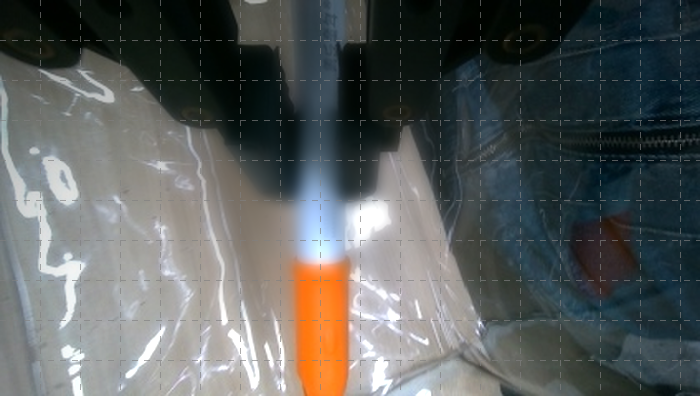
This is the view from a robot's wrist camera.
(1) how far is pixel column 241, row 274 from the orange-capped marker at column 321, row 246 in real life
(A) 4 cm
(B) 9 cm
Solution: B
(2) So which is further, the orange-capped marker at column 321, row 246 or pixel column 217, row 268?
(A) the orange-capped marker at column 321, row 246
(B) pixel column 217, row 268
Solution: B
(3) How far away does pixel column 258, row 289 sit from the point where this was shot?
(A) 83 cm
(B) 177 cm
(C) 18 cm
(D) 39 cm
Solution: C
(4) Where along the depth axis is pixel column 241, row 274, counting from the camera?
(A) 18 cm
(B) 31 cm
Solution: A
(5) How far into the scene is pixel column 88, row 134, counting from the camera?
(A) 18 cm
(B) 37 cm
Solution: A
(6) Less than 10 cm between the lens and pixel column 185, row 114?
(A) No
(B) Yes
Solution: B
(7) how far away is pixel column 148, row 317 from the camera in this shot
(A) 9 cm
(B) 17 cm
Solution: B
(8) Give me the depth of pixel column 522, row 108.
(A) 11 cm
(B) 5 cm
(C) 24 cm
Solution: C
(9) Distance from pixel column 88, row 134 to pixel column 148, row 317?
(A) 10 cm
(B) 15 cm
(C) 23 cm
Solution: A
